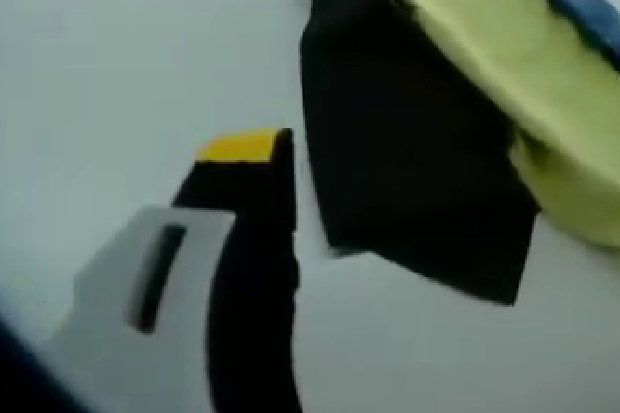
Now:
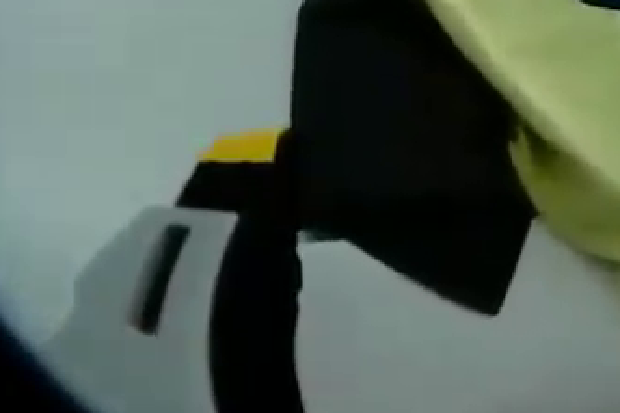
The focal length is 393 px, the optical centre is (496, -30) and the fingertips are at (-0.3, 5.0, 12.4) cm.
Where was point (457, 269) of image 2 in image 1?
[467, 264]
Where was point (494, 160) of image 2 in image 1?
[494, 165]
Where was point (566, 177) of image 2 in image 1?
[565, 176]
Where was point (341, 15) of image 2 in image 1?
[339, 42]
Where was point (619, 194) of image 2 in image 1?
[616, 189]
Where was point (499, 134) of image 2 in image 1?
[499, 142]
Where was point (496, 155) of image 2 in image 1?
[496, 160]
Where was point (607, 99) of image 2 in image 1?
[599, 100]
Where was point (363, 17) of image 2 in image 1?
[360, 41]
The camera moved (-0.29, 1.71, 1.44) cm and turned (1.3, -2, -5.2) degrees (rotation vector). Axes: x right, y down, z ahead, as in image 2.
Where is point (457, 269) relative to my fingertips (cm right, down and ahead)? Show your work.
In image 1: (467, 264)
Lens distortion: too large to triangulate
Depth ≈ 13.7 cm
Right of the camera ≈ -1.8 cm
Down from the camera ≈ 13.4 cm
Offset = (right, down, depth) - fingertips = (-1.8, 13.4, 13.7) - (-0.3, 5.0, 12.4) = (-1.5, 8.4, 1.3) cm
Would closing now pinch that exact spot? no
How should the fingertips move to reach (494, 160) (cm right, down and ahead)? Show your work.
In image 1: (494, 165)
Lens distortion: too large to triangulate
Depth ≈ 19.6 cm
Right of the camera ≈ -0.1 cm
Down from the camera ≈ 10.4 cm
Offset = (right, down, depth) - fingertips = (-0.1, 10.4, 19.6) - (-0.3, 5.0, 12.4) = (0.2, 5.4, 7.2) cm
Would closing now pinch that exact spot? no
